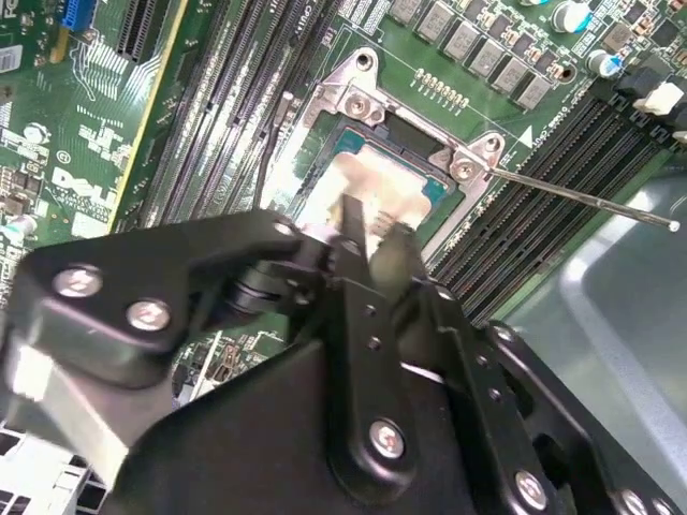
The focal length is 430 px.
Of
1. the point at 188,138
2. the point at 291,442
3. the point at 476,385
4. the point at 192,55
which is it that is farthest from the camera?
the point at 188,138

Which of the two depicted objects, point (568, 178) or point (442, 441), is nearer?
point (442, 441)

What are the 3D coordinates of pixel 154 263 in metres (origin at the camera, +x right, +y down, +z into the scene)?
(-0.034, 0.001, 0.076)

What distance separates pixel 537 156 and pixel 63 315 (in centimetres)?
16.0

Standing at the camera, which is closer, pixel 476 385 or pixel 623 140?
pixel 476 385

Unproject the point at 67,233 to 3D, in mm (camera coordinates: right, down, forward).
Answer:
(-119, -10, 183)

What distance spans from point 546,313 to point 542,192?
2.18 inches

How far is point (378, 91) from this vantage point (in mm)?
147

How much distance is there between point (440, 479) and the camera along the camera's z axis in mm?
69

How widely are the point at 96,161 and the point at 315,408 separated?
0.478 ft

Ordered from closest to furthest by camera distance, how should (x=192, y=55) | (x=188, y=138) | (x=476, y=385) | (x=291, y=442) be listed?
(x=291, y=442) < (x=476, y=385) < (x=192, y=55) < (x=188, y=138)

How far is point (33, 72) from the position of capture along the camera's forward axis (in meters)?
0.147

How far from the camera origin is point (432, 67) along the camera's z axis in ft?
0.474

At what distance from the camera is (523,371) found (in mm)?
106

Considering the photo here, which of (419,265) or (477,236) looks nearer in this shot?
(419,265)

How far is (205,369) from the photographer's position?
227 millimetres

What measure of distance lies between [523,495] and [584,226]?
0.142 m

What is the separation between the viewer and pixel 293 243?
107 mm

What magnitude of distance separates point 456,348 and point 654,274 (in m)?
0.105

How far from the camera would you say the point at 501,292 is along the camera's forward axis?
19.5 cm

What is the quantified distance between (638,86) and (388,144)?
8.0 cm

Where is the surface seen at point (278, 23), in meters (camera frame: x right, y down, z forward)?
(-0.021, -0.075, 0.137)

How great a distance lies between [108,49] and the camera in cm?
14.3
